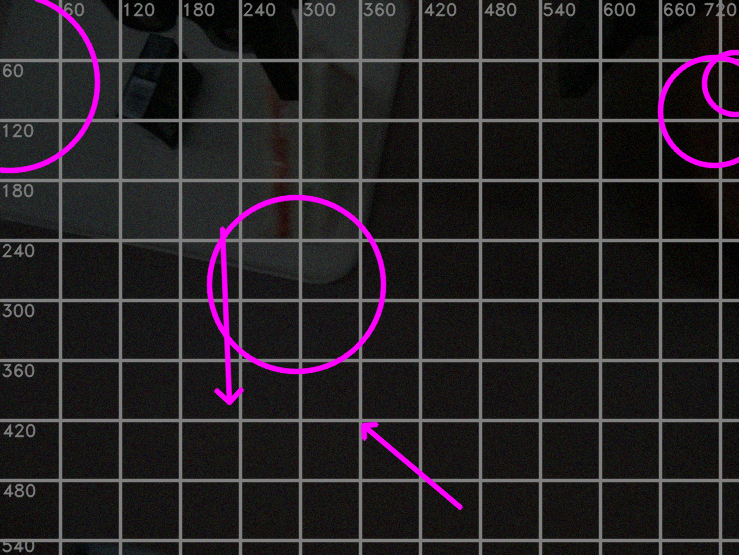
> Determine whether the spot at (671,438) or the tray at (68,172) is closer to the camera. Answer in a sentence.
For the spot at (671,438) versus the tray at (68,172), closer to the camera is the spot at (671,438).
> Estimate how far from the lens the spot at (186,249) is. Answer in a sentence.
Measured from the camera, the spot at (186,249) is 37.9 cm away.
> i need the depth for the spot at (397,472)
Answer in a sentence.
Along the camera's viewing axis, the spot at (397,472) is 35.0 cm out.
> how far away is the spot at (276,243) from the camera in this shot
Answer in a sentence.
The camera sees the spot at (276,243) at a depth of 37.3 cm.
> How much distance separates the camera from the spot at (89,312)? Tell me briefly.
The depth of the spot at (89,312) is 38.1 cm.
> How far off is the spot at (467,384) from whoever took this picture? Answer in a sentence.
The spot at (467,384) has a depth from the camera of 35.2 cm.
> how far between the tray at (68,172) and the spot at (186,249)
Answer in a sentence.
The tray at (68,172) and the spot at (186,249) are 13.1 cm apart.
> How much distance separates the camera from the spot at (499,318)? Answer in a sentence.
The z-distance from the camera to the spot at (499,318) is 35.5 cm.
